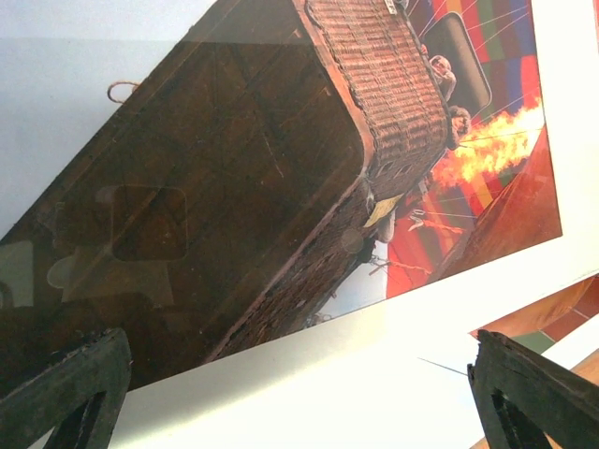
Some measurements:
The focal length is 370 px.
camera to pixel <476, 105> distance pls
0.157 meters
Camera distance of pixel <319, 60>?
0.127 meters
Measured from the camera, is pixel <247, 145> farther than pixel <25, 283>? Answer yes or no.
yes
How much depth separates pixel <546, 368> from pixel <544, 165>?
0.103 meters
Please give distance of pixel <476, 105> from pixel <21, 375>.
0.184 meters
